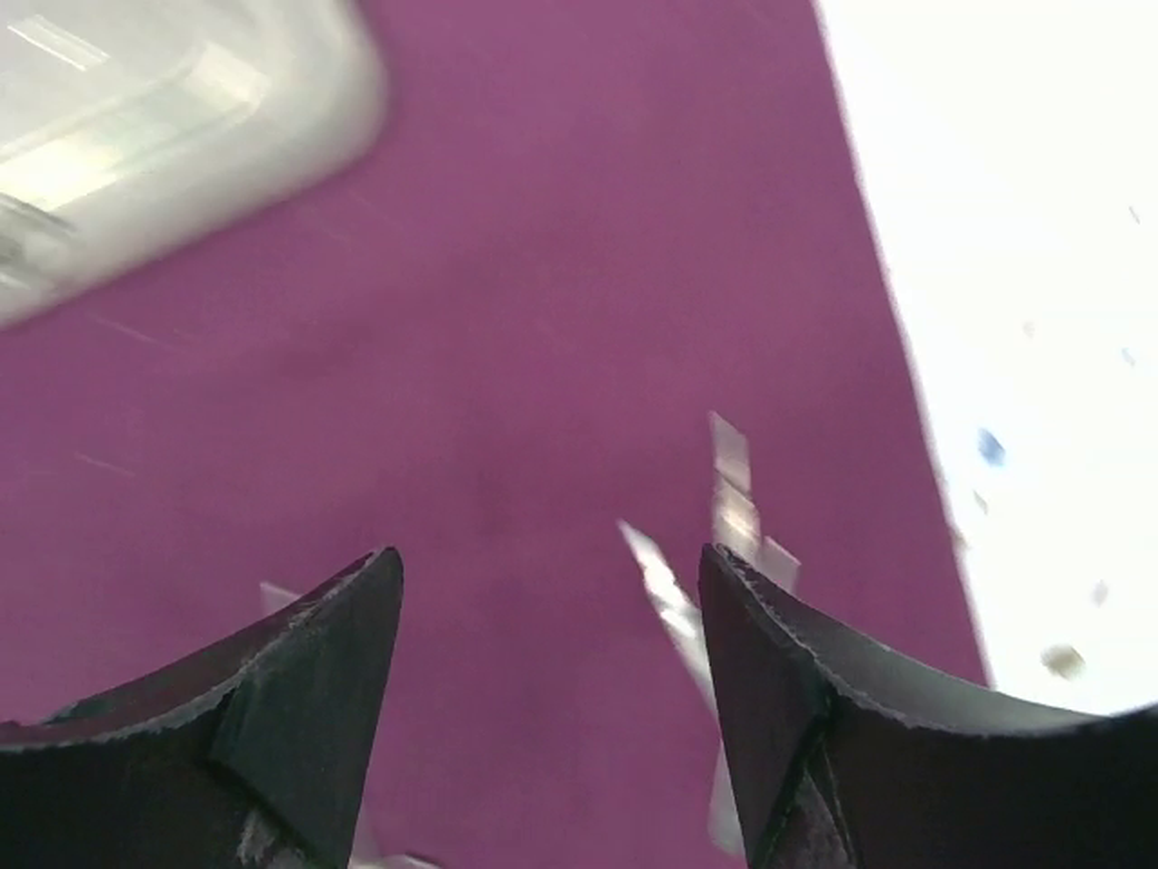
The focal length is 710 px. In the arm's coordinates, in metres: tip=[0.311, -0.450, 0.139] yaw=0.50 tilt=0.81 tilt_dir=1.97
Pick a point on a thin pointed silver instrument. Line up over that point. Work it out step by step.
Thin pointed silver instrument: pixel (733, 507)
Going straight down, the gripper lands at: (531, 495)
Gap right in the picture ~ 0.079 m
Gap up in the picture ~ -0.006 m
Picture right, in the arm's axes = (cos(yaw), sin(yaw)) = (cos(0.50), sin(0.50)) = (0.878, 0.479)
Picture up, in the arm's axes = (-sin(yaw), cos(yaw)) = (-0.479, 0.878)
Move = gap right * picture right + gap up * picture up = 0.079 * (0.878, 0.479) + (-0.006) * (-0.479, 0.878) = (0.072, 0.033) m
Target = tip + move = (0.311, -0.450) + (0.072, 0.033) = (0.383, -0.417) m
Distance to move = sqrt(0.072**2 + 0.033**2) = 0.079 m
Lined up already (within 0.02 m)? 0.079 >= 0.02, so no
